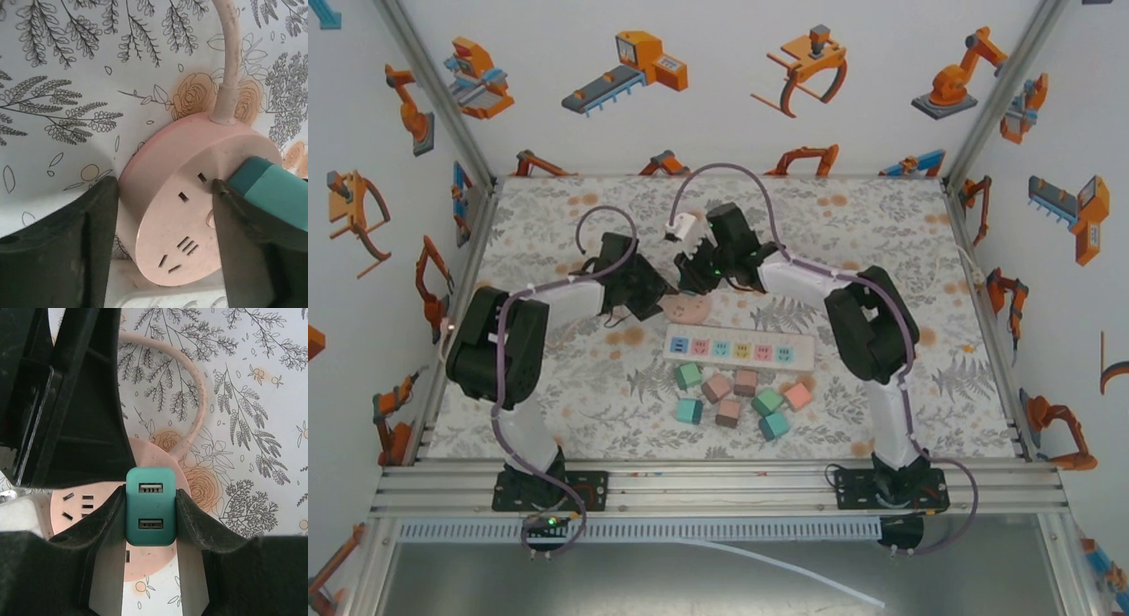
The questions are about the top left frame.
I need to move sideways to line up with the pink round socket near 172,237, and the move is 0.5 centimetres right.
